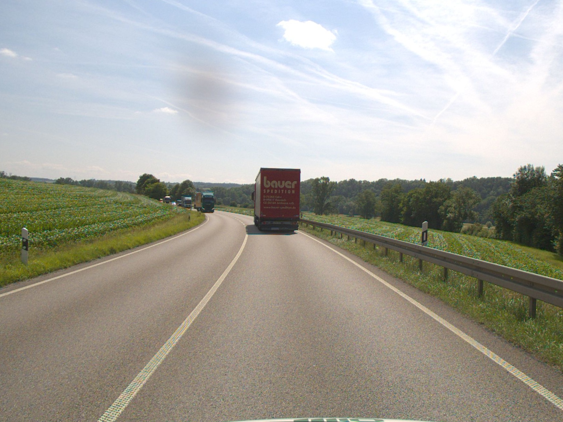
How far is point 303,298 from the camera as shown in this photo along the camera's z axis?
32.1 ft

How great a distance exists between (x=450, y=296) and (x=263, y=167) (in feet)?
86.0

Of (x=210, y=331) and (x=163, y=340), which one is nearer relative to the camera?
(x=163, y=340)

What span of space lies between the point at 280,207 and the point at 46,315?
2730 centimetres

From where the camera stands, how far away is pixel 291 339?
21.9 feet

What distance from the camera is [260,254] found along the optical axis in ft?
62.5

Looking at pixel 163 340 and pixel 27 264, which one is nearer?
pixel 163 340

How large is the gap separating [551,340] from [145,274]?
30.5ft

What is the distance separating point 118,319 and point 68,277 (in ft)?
17.1

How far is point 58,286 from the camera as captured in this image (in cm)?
1137

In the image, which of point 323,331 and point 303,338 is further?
point 323,331

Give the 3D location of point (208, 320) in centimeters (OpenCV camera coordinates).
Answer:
(-101, 143, 789)

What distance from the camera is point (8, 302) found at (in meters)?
9.39

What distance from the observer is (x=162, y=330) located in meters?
7.24

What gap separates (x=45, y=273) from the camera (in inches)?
517

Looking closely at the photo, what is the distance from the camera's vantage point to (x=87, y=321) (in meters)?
7.88

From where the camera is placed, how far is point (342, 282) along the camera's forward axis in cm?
1202

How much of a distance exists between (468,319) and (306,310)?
238cm

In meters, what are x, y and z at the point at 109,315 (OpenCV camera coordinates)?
(-2.44, 1.42, 8.22)

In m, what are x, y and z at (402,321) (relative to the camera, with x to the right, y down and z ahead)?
(1.65, 1.45, 7.72)

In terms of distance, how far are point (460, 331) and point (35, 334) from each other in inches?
208

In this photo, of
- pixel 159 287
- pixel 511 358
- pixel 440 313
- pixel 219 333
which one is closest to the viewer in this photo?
pixel 511 358

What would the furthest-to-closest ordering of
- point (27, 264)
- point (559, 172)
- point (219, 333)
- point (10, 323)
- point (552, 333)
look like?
1. point (559, 172)
2. point (27, 264)
3. point (10, 323)
4. point (219, 333)
5. point (552, 333)
